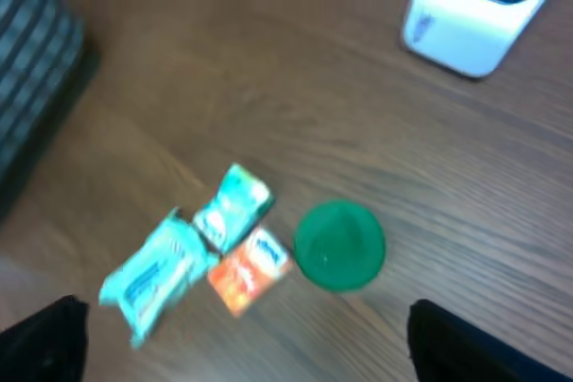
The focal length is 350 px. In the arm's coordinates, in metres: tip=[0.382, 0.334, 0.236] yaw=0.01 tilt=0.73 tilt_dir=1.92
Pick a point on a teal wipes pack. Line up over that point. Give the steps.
Teal wipes pack: pixel (153, 279)
Where the gripper would land: (330, 290)
Gap right in the image ~ -0.176 m
Gap up in the image ~ 0.008 m
Image right, in the arm's axes = (cos(yaw), sin(yaw)) = (cos(0.01), sin(0.01)) = (1.000, 0.010)
Image up, in the arm's axes = (-sin(yaw), cos(yaw)) = (-0.010, 1.000)
Move = gap right * image right + gap up * image up = -0.176 * (1.000, 0.010) + 0.008 * (-0.010, 1.000) = (-0.176, 0.006) m
Goal = tip + move = (0.382, 0.334) + (-0.176, 0.006) = (0.206, 0.340) m
Length of the move = sqrt((-0.176)**2 + 0.006**2) = 0.176 m
Lined up before the move (within 0.02 m)? 0.176 >= 0.02, so no
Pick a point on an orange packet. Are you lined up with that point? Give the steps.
Orange packet: pixel (252, 273)
Where the gripper would land: (330, 290)
Gap right in the image ~ -0.068 m
Gap up in the image ~ 0.015 m
Image right, in the arm's axes = (cos(yaw), sin(yaw)) = (cos(0.01), sin(0.01)) = (1.000, 0.010)
Image up, in the arm's axes = (-sin(yaw), cos(yaw)) = (-0.010, 1.000)
Move = gap right * image right + gap up * image up = -0.068 * (1.000, 0.010) + 0.015 * (-0.010, 1.000) = (-0.068, 0.014) m
Goal = tip + move = (0.382, 0.334) + (-0.068, 0.014) = (0.314, 0.348) m
Length of the move = sqrt((-0.068)**2 + 0.014**2) = 0.069 m
Lined up (within 0.02 m)? 0.069 >= 0.02, so no
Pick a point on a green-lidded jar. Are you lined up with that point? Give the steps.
Green-lidded jar: pixel (340, 246)
Where the gripper would land: (330, 290)
Gap right in the image ~ 0.015 m
Gap up in the image ~ 0.033 m
Image right, in the arm's axes = (cos(yaw), sin(yaw)) = (cos(0.01), sin(0.01)) = (1.000, 0.010)
Image up, in the arm's axes = (-sin(yaw), cos(yaw)) = (-0.010, 1.000)
Move = gap right * image right + gap up * image up = 0.015 * (1.000, 0.010) + 0.033 * (-0.010, 1.000) = (0.015, 0.033) m
Goal = tip + move = (0.382, 0.334) + (0.015, 0.033) = (0.397, 0.367) m
Length of the move = sqrt(0.015**2 + 0.033**2) = 0.036 m
Lined up (within 0.02 m)? 0.036 >= 0.02, so no
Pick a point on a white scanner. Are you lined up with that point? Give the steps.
White scanner: pixel (466, 27)
Where the gripper would land: (330, 290)
Gap right in the image ~ 0.127 m
Gap up in the image ~ 0.216 m
Image right, in the arm's axes = (cos(yaw), sin(yaw)) = (cos(0.01), sin(0.01)) = (1.000, 0.010)
Image up, in the arm's axes = (-sin(yaw), cos(yaw)) = (-0.010, 1.000)
Move = gap right * image right + gap up * image up = 0.127 * (1.000, 0.010) + 0.216 * (-0.010, 1.000) = (0.125, 0.217) m
Goal = tip + move = (0.382, 0.334) + (0.125, 0.217) = (0.507, 0.551) m
Length of the move = sqrt(0.125**2 + 0.217**2) = 0.250 m
Lined up (within 0.02 m)? 0.250 >= 0.02, so no
